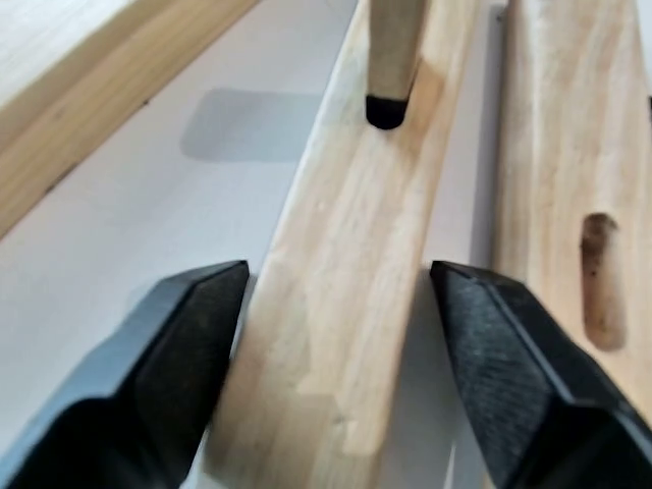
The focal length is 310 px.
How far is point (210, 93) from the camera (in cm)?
12.9
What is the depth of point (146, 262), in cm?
10.5
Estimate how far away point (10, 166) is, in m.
0.10
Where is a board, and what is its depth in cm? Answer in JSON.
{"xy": [302, 417], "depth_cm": 7.1}
